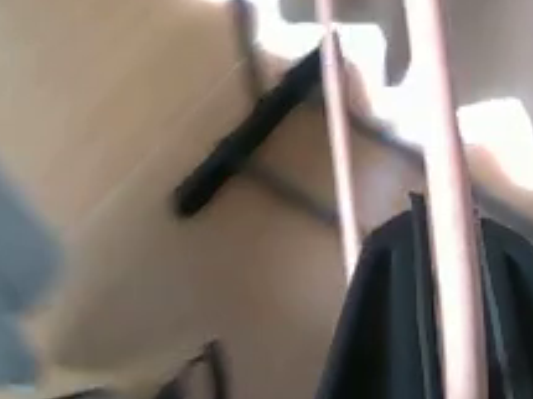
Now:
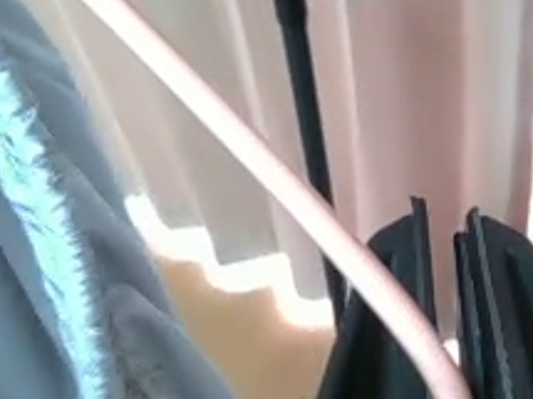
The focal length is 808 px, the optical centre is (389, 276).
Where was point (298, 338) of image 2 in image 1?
[204, 12]
